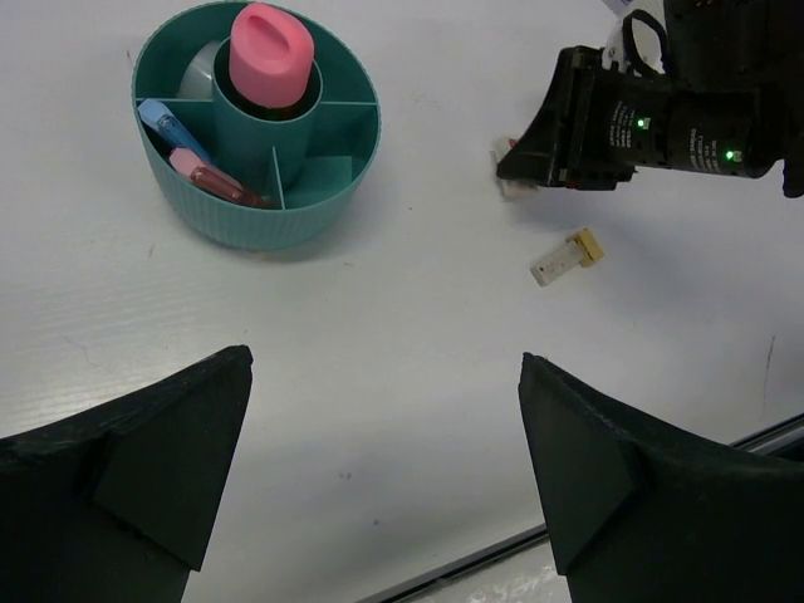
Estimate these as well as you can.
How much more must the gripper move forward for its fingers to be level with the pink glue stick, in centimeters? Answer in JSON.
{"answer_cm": 17}
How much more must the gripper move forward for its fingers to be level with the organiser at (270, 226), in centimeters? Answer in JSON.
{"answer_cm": 15}
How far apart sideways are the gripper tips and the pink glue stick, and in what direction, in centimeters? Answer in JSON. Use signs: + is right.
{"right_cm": -6}
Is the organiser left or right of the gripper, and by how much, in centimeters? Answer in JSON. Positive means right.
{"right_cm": -8}
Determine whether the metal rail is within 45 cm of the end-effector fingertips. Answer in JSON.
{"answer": true}
